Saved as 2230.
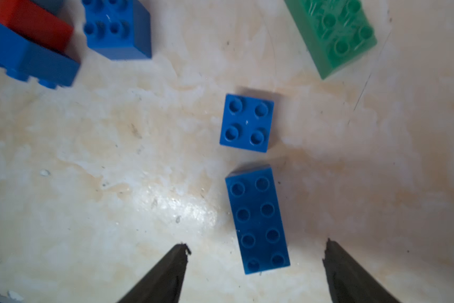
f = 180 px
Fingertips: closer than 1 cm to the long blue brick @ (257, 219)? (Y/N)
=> N
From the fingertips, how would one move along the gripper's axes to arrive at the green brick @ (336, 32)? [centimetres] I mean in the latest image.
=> 5.2 cm to the right, 10.3 cm up, 7.2 cm forward
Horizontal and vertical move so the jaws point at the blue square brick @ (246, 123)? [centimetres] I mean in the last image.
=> 0.5 cm to the left, 5.4 cm up
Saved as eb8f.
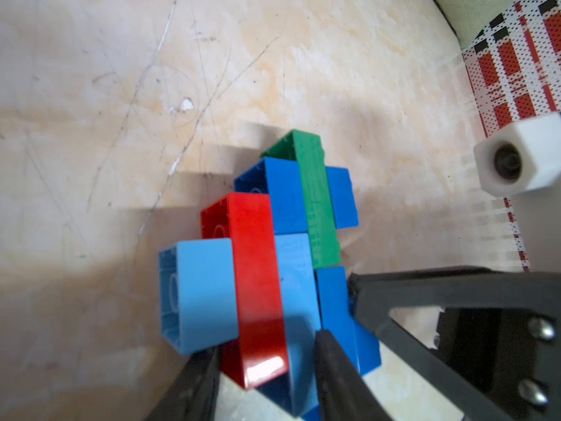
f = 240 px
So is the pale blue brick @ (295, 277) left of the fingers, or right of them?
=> right
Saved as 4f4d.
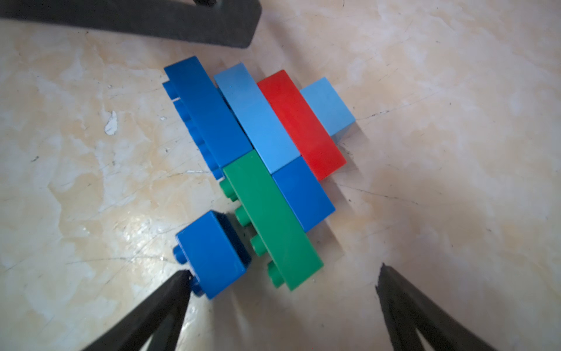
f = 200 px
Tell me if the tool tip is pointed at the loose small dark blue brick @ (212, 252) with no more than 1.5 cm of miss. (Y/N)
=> N
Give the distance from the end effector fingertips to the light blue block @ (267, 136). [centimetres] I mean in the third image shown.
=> 7.1 cm
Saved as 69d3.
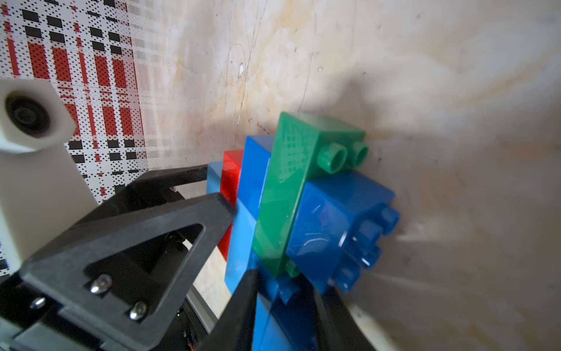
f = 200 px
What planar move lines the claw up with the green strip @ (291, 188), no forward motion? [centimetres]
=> 0.3 cm to the right, 5.2 cm up
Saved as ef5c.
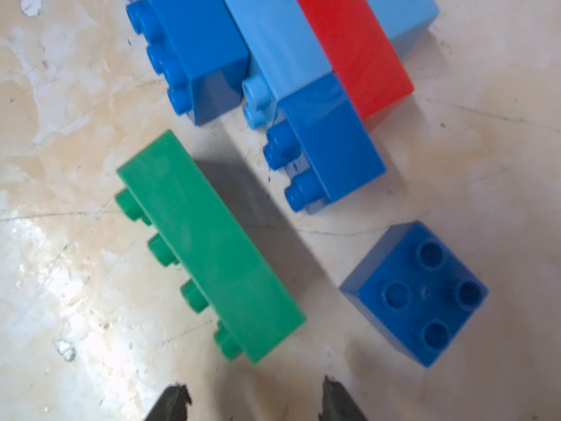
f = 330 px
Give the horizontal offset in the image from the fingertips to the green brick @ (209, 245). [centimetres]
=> 1.3 cm to the left
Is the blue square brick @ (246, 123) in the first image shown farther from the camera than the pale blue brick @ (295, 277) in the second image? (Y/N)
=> Y
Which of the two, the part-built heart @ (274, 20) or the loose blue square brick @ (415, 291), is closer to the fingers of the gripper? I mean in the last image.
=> the loose blue square brick
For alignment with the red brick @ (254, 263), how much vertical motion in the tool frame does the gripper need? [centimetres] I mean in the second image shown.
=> 3.2 cm up
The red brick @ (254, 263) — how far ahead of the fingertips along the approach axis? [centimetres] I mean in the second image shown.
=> 0.7 cm
